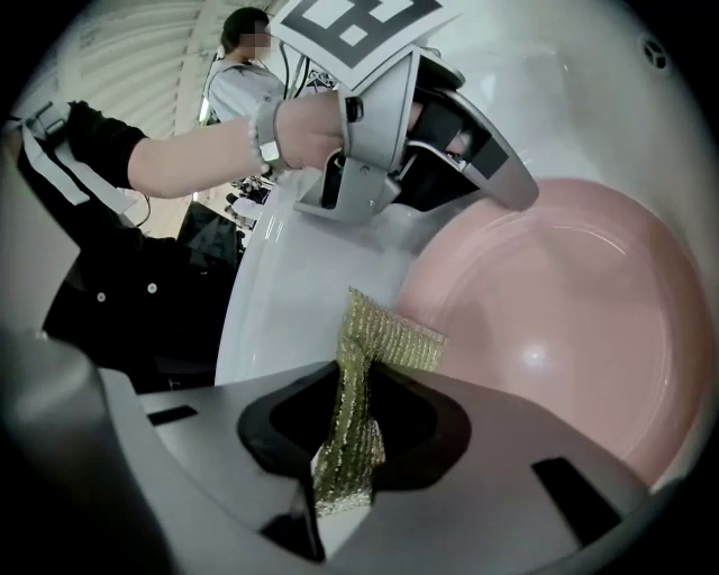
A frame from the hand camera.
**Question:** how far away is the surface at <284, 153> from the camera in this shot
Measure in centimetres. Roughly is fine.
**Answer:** 10 centimetres

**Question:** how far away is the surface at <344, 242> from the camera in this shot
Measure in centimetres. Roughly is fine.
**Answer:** 15 centimetres

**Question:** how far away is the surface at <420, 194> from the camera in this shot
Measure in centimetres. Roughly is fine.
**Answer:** 14 centimetres

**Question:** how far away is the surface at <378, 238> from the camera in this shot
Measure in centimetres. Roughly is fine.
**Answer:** 17 centimetres

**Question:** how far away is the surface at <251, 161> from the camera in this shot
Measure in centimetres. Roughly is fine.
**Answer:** 11 centimetres

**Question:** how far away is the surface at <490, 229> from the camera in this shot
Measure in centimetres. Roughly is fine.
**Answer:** 12 centimetres

